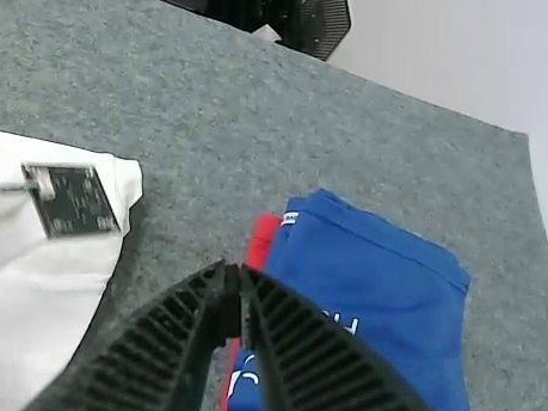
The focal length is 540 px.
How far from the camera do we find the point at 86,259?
0.391 meters

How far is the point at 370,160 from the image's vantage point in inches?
22.67

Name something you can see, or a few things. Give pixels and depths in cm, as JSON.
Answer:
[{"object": "red shirt", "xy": [259, 243], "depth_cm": 43.9}, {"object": "folded blue shirt", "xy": [375, 296], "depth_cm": 42.0}]

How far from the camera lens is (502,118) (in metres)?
0.770

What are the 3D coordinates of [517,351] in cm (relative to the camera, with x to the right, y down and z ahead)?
(23.6, 14.2, 53.2)

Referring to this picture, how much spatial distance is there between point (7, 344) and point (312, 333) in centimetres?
30.4

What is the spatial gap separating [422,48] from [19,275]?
2.855 ft

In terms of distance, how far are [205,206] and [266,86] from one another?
16.9 centimetres

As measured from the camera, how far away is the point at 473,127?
0.688 metres

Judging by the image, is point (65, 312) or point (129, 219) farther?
point (129, 219)

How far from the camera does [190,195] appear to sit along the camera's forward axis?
1.495ft

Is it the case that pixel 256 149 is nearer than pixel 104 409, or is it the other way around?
pixel 104 409

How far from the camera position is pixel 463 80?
87.7 centimetres

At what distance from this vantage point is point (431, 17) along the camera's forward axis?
101.6cm

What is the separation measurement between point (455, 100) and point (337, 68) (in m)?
0.344

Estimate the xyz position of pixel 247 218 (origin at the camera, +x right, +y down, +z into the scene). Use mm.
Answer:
(-23, 11, 469)

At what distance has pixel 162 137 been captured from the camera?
18.60 inches

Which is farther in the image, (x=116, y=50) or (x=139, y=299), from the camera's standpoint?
(x=116, y=50)
